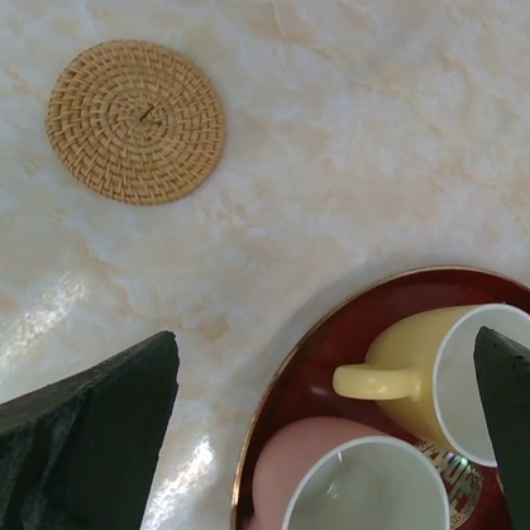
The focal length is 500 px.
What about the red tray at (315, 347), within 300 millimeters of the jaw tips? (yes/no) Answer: yes
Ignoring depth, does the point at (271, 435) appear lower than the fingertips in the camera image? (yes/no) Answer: Yes.
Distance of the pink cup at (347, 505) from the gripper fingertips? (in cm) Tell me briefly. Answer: The distance separating the pink cup at (347, 505) from the fingertips is 18.1 centimeters.
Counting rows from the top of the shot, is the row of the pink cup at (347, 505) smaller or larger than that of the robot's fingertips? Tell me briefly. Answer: The row number is larger for the pink cup at (347, 505).
